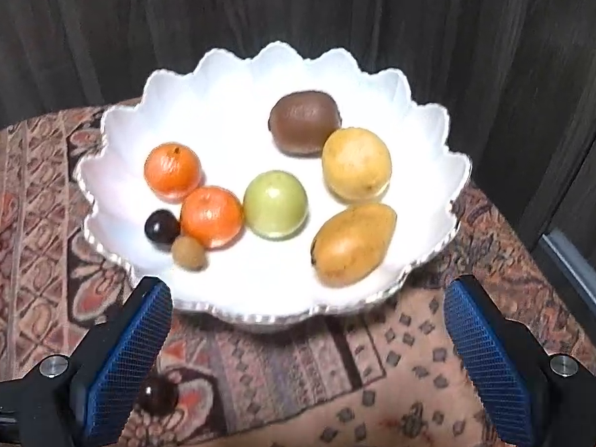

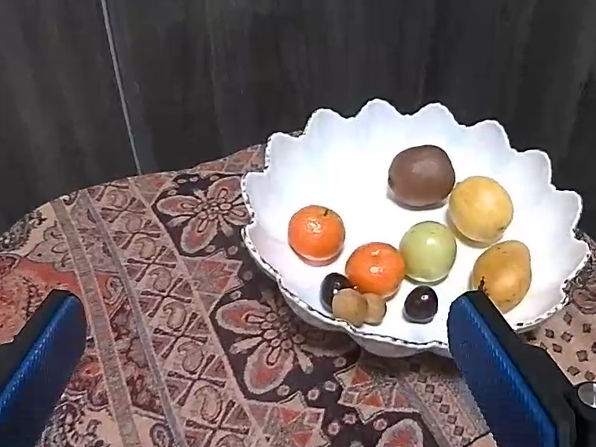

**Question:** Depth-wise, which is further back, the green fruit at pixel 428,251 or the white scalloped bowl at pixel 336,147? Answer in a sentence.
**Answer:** That's the white scalloped bowl.

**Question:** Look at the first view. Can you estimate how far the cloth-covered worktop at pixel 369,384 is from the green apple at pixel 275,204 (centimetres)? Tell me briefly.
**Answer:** Roughly 13.5cm.

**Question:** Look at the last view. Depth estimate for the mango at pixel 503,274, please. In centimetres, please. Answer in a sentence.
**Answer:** It's roughly 31.5cm from the lens.

